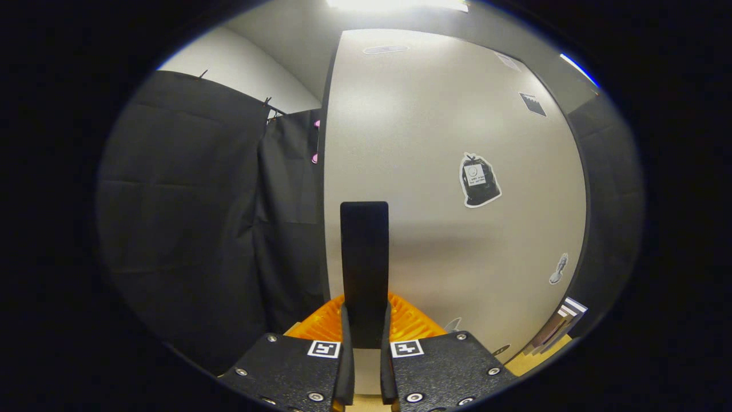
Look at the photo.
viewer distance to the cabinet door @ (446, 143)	15 cm
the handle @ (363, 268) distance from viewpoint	12 cm
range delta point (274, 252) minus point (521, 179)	64 cm
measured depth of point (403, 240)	16 cm
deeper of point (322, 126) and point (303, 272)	point (303, 272)
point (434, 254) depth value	16 cm
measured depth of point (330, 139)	16 cm
